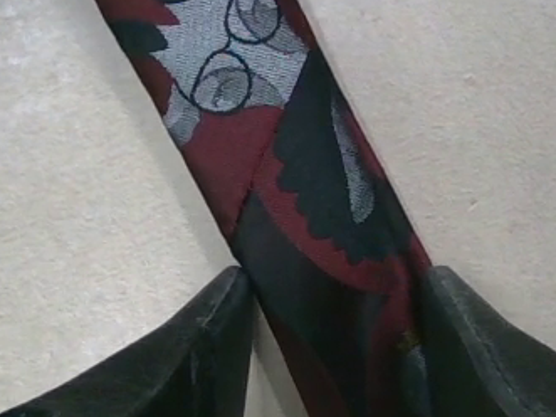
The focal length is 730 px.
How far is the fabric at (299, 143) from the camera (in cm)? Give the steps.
Actual size ≈ 3.4 cm
Endpoints: (204, 194), (353, 116)
Size in pixels = √((353 − 204)² + (194 − 116)²) = 168 px
Distance from the camera = focal length × actual size ÷ size in pixels = 730 × 3.4 ÷ 168 = 14.8 cm
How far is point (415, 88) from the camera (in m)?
0.156
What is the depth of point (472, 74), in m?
0.156
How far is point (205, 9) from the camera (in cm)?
14.0
